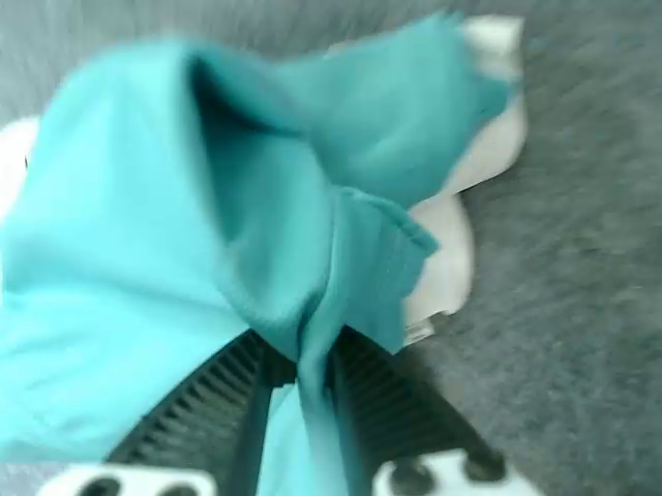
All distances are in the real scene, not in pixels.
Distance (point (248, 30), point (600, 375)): 239 mm
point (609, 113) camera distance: 202 mm
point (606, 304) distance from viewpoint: 227 mm
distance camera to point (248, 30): 213 mm
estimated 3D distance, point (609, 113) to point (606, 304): 89 mm
